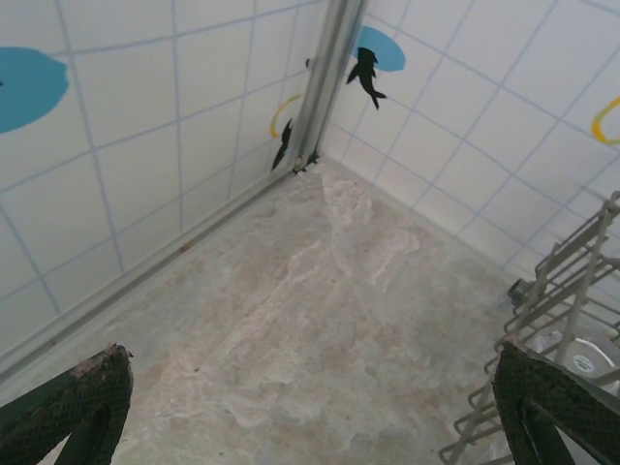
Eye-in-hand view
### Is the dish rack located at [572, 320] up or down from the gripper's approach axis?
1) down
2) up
1)

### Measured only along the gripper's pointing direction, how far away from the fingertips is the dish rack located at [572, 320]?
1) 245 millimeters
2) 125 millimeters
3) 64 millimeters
2)

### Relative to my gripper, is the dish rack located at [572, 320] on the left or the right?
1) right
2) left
1)

